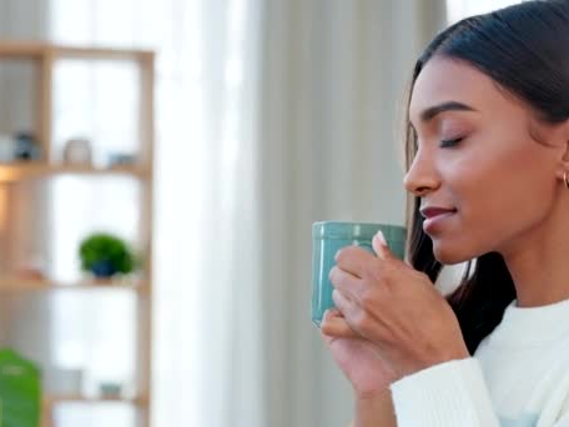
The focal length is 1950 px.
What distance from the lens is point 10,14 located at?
667 cm

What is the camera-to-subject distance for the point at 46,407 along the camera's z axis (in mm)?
6058

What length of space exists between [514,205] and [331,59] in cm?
535

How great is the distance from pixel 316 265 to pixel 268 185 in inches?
204

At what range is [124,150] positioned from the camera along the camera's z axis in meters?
6.71

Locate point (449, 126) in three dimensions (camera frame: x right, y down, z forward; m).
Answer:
(0.12, -0.06, 1.40)

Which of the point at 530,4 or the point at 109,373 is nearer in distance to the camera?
the point at 530,4

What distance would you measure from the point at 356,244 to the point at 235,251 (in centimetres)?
524

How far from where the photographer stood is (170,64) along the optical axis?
22.2 feet

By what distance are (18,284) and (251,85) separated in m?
1.19

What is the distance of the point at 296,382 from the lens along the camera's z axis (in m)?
6.74

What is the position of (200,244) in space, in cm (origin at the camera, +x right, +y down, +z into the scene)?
(-29, 11, 675)

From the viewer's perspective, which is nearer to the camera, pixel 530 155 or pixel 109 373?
pixel 530 155

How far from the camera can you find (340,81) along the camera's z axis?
6688mm

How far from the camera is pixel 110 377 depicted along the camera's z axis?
21.6 ft

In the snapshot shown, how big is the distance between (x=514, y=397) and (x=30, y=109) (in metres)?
5.39

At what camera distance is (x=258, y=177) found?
6712 mm

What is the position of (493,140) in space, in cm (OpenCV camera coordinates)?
(15, -5, 139)

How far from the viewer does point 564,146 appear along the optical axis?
1.41 meters

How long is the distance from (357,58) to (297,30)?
23 cm

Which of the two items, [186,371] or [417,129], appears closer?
[417,129]
